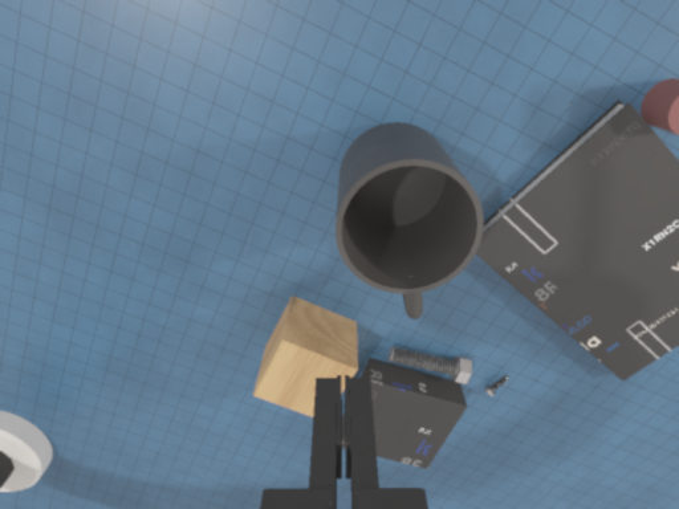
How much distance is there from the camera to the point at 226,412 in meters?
0.395

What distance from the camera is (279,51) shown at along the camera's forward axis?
0.259m

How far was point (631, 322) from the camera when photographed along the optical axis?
0.328 m

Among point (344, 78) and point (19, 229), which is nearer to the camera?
point (344, 78)

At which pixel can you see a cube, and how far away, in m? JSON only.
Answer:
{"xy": [305, 355], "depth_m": 0.294}

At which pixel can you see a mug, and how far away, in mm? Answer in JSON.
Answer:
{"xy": [405, 212], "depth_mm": 300}

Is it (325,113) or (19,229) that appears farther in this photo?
(19,229)

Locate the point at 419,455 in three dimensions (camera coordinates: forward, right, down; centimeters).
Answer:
(37.4, 6.7, 16.9)

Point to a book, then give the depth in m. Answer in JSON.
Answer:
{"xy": [598, 241], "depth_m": 0.298}

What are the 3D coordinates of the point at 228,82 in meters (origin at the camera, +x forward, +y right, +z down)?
(0.268, -0.066, -0.103)

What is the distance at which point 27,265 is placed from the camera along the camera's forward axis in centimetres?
33.0

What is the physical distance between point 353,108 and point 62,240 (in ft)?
0.742

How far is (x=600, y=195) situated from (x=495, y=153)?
0.235ft

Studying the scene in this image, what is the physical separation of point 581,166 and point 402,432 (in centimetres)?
23.9

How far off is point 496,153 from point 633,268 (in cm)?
12.8

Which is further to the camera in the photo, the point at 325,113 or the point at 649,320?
the point at 649,320

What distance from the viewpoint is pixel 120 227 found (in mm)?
314

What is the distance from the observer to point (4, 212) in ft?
1.018

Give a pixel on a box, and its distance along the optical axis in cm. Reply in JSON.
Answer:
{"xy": [411, 412], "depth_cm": 35.2}

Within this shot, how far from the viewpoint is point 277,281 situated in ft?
1.087

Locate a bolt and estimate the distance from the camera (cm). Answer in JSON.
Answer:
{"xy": [434, 362], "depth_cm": 34.8}

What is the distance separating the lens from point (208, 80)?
0.877 feet
